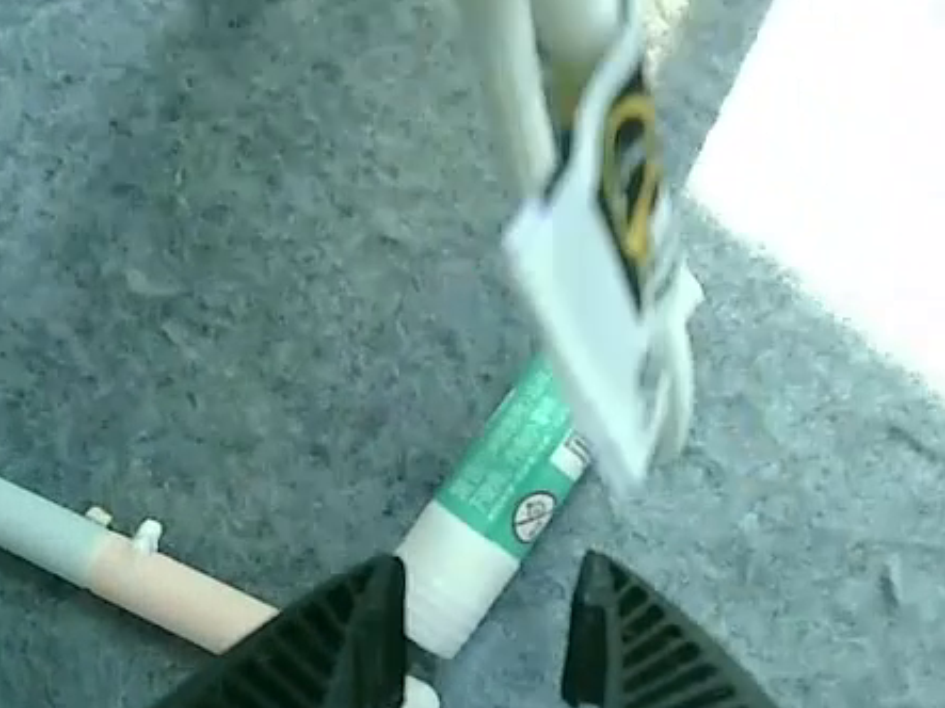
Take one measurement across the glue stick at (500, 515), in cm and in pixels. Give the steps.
Physical span ≈ 1.9 cm
Endpoints: (449, 480), (535, 538)
Span in the image = √((535 - 449)² + (538 - 480)²) = 104 px
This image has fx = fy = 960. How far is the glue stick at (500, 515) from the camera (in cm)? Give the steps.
Depth = focal length × physical span / span in the image = 960 × 1.9 / 104 = 17.5 cm
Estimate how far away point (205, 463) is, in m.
0.20
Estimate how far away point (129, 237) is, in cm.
21.0
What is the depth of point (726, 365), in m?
0.18
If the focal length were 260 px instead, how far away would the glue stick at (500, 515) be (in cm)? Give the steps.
Depth = focal length × physical span / span in the image = 260 × 1.9 / 104 = 4.8 cm
